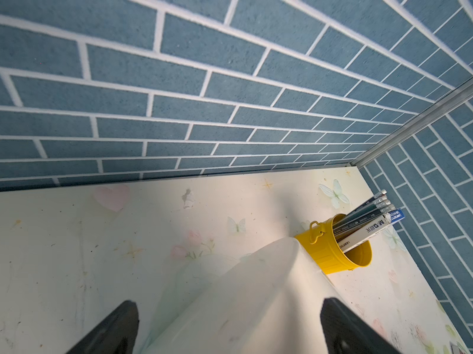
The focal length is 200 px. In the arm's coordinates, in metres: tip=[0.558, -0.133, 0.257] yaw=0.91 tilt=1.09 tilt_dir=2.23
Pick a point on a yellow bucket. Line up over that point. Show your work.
Yellow bucket: at (337, 254)
Where the gripper would land: (157, 318)
Gap right in the picture ≈ 0.271 m
Gap up in the picture ≈ 0.086 m
Picture right, in the arm's axes = (cos(yaw), sin(yaw)) = (cos(0.91), sin(0.91)) = (0.614, 0.790)
Picture up, in the arm's axes = (-sin(yaw), cos(yaw)) = (-0.790, 0.614)
Move = gap right × picture right + gap up × picture up = 0.271 × (0.614, 0.790) + 0.086 × (-0.790, 0.614) = (0.098, 0.267) m
New position = tip + move = (0.558, -0.133) + (0.098, 0.267) = (0.656, 0.134) m
Length of the move = √(0.098² + 0.267²) = 0.284 m
Lined up before the move (within 0.02 m)? 0.284 ≥ 0.02, so no
